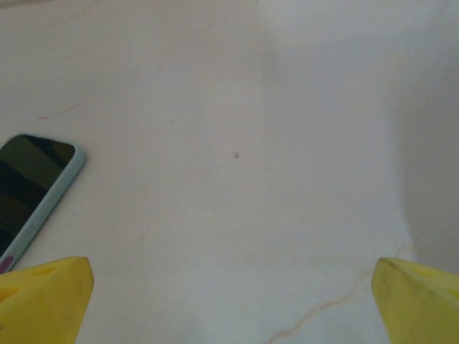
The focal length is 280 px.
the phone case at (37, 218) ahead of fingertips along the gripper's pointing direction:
0.09 metres
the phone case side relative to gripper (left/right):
left
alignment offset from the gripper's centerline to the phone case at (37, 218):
0.13 metres to the left, 0.04 metres down
